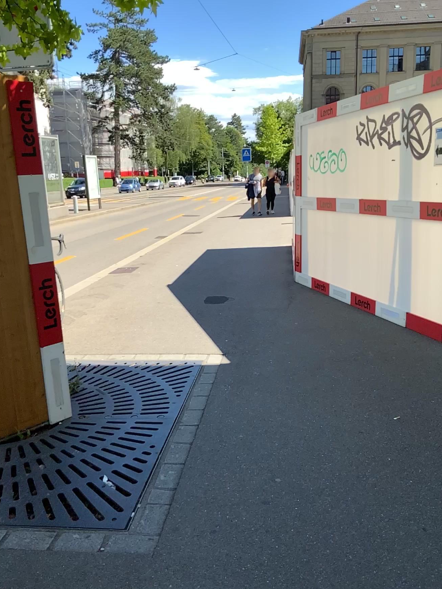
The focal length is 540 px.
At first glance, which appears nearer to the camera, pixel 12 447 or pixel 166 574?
pixel 166 574

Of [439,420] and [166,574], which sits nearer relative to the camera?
[166,574]

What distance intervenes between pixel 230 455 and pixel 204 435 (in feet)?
0.95

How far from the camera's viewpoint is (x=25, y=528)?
2.32 metres

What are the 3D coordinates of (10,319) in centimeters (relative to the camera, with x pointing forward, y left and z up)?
(306, 119, -14)

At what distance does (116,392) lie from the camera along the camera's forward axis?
3.80m

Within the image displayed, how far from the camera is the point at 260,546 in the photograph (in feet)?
6.88

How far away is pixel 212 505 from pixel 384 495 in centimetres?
76

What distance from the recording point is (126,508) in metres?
2.40

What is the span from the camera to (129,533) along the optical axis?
2231 millimetres

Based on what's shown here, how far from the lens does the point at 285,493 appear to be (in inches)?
95.8

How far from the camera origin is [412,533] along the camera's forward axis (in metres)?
2.12

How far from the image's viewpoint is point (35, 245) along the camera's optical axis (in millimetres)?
3139

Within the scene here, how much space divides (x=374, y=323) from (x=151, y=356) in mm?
2059

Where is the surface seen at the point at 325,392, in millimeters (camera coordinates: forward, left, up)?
(3530, -691, -644)

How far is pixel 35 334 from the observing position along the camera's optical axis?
3.22 m

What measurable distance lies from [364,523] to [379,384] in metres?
1.51

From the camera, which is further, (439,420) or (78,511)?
(439,420)

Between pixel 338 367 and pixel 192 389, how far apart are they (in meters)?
1.09

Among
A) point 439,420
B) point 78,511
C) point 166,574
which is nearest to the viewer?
point 166,574

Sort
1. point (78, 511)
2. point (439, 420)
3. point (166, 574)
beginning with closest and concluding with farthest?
point (166, 574)
point (78, 511)
point (439, 420)

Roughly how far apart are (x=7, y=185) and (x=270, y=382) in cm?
210

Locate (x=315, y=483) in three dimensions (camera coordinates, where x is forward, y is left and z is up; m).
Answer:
(2.50, -0.44, -0.88)
